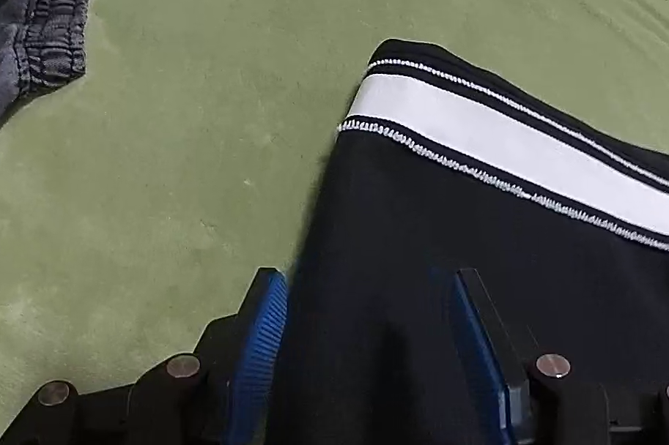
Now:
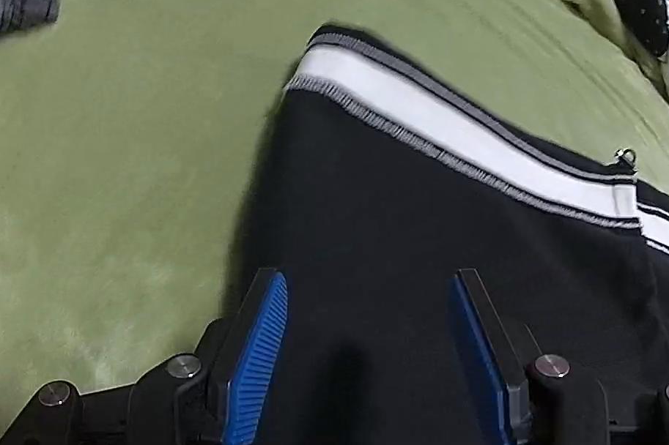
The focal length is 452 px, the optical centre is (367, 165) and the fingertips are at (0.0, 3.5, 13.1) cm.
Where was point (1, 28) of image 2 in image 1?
[21, 93]
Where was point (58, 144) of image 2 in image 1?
[86, 222]
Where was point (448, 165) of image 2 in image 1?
[543, 207]
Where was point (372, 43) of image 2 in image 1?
[444, 61]
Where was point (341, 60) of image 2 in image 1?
[403, 88]
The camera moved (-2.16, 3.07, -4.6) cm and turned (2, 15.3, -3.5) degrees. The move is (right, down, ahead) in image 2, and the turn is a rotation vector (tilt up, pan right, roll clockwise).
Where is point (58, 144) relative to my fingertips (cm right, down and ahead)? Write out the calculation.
Match in image 1: (86, 222)
Lens distortion: large, but it has little effect on this depth
Corrected for the turn = (86, 222) rotated by (-2, -15.3, 3.5) degrees = (-128, 229)
Parallax in x = -128 - 58 = -186 px
Pixels from centre = -128 - 367 = -495 px
Depth = (focal length * move right - pixels from centre * move ahead) / parallax = (452 * (-2.16) - (-495) * (-4.6)) / (-186) = (-976.32 - 2277) / (-186) = -3253.32 / (-186) = 17.5 cm
Right of the camera: about -14.4 cm
Down from the camera: about -1.0 cm
From the fingertips = (right, down, depth) - fingertips = (-14.4, -1.0, 17.5) - (0.0, 3.5, 13.1) = (-14.4, -4.5, 4.4) cm
Between the fingers? no
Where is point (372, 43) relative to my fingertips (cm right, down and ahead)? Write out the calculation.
Match in image 1: (444, 61)
Lens distortion: small
Corrected for the turn = (444, 61) rotated by (-2, -15.3, 3.5) degrees = (328, 80)
Parallax in x = 328 - 372 = -44 px
Pixels from centre = 328 - 367 = -39 px
Depth = (focal length * move right - pixels from centre * move ahead) / parallax = (452 * (-2.16) - (-39) * (-4.6)) / (-44) = (-976.32 - 179.4) / (-44) = -1155.72 / (-44) = 26.3 cm
Right of the camera: about 0.3 cm
Down from the camera: about -7.3 cm
From the fingertips = (right, down, depth) - fingertips = (0.3, -7.3, 26.3) - (0.0, 3.5, 13.1) = (0.3, -10.8, 13.2) cm
Between the fingers? no
